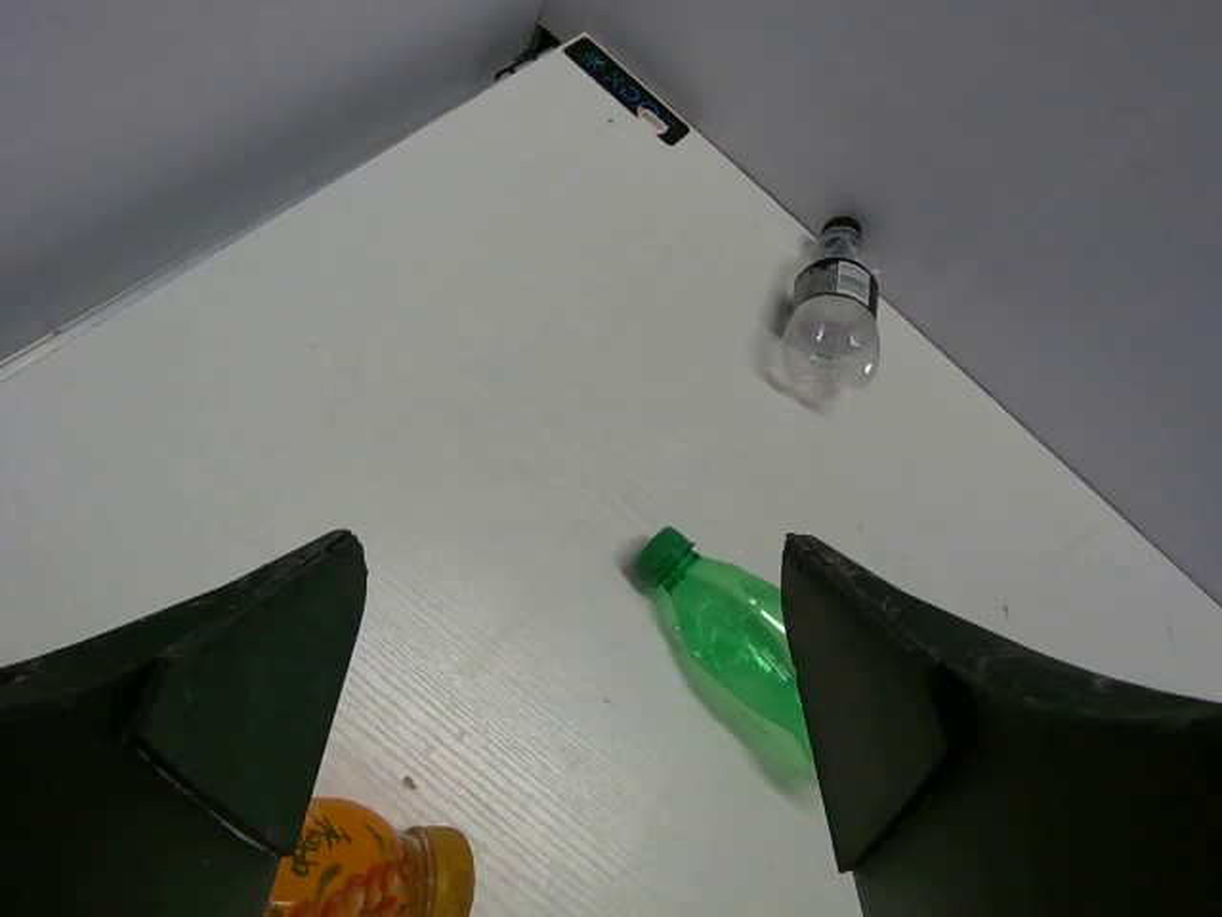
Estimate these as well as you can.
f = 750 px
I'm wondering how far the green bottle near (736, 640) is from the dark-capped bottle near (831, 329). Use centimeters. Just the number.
21.7
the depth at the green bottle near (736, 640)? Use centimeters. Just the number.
38.2
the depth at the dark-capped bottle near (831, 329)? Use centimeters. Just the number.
48.0
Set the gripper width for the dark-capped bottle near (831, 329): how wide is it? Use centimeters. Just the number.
5.5
